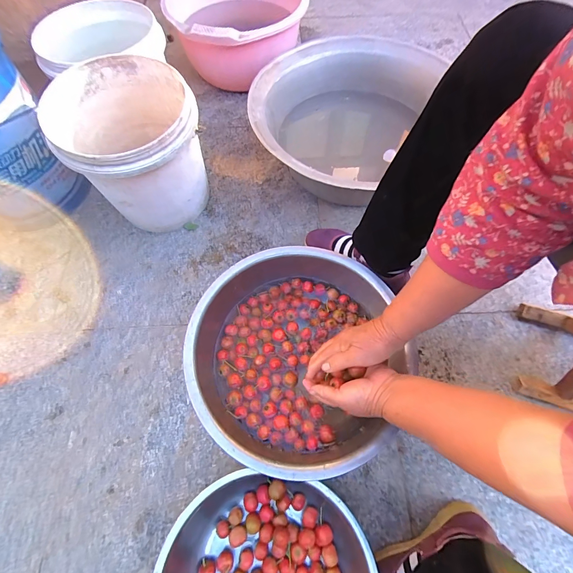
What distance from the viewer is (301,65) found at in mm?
841

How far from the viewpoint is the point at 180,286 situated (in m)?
0.713

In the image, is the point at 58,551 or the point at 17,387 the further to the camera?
the point at 17,387

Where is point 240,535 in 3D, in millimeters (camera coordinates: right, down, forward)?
(-75, 407, 511)

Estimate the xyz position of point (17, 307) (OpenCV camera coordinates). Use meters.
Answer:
(-0.610, 0.047, 0.708)

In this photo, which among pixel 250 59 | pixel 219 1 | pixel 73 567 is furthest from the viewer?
pixel 219 1

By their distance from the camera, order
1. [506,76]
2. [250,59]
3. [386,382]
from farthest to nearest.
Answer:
1. [250,59]
2. [386,382]
3. [506,76]

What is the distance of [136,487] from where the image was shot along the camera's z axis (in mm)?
554

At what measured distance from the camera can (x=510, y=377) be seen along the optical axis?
0.627 m

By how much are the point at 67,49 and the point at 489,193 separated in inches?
38.59

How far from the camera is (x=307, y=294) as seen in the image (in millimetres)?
650

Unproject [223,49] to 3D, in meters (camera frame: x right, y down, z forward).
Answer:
(-0.171, -0.638, 0.843)

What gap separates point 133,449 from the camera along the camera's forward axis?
0.578 m

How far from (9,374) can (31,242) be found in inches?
12.72

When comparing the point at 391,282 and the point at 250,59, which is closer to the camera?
the point at 391,282

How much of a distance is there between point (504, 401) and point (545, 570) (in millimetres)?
449

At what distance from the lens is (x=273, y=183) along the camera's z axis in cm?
84.9

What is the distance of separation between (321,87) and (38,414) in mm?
1040

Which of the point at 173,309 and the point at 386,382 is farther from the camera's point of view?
the point at 173,309

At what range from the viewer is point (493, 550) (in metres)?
0.412

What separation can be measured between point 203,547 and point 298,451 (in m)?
0.226

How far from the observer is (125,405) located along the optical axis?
0.611m

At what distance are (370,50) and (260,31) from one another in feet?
1.010
